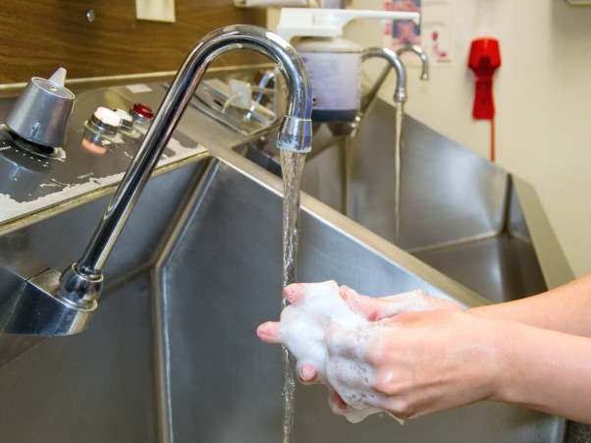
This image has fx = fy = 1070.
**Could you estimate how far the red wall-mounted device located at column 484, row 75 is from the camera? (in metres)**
Around 2.290 m.

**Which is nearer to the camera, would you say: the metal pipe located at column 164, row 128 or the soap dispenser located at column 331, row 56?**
The metal pipe is closer.

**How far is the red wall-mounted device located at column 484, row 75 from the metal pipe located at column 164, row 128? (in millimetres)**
Somewhere around 1544 mm.

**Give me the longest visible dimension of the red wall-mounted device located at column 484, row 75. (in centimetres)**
around 17.4 cm

